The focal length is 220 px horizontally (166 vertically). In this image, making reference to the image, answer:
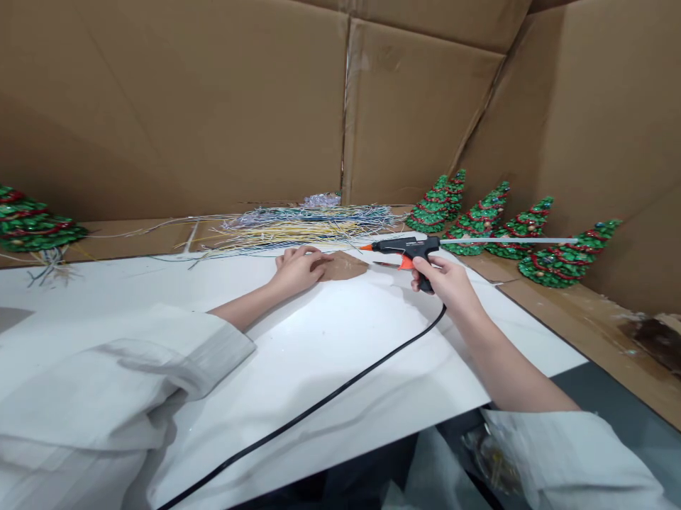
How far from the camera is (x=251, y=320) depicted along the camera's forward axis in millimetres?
301

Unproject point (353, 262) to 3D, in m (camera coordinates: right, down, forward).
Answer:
(0.027, 0.020, 0.428)

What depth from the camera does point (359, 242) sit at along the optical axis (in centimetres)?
49.3

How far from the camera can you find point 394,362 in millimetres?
266

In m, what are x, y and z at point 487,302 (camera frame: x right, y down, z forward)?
(0.248, 0.108, 0.350)

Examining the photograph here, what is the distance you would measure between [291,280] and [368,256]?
179 millimetres

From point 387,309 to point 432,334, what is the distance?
0.256 ft

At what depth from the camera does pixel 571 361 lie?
0.263 metres

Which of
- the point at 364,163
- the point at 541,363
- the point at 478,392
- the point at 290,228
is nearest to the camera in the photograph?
the point at 478,392

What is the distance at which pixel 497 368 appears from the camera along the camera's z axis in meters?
0.220

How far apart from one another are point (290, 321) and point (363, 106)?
1.867 ft

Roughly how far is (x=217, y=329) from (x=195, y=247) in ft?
0.922

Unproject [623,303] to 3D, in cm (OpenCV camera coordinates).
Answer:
(50.3, 11.5, 34.1)

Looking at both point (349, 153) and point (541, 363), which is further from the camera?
point (349, 153)

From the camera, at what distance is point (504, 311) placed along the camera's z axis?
1.087 feet

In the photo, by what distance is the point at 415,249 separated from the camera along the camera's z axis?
1.017ft

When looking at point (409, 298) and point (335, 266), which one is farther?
point (335, 266)

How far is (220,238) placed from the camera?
487 millimetres

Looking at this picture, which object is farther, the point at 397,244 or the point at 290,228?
the point at 290,228

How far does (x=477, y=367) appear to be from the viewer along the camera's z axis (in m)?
0.239

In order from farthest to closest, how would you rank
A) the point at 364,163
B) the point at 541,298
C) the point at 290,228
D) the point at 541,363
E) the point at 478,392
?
the point at 364,163
the point at 290,228
the point at 541,298
the point at 541,363
the point at 478,392

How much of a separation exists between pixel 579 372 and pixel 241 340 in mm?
457

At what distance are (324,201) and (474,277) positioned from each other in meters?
0.483
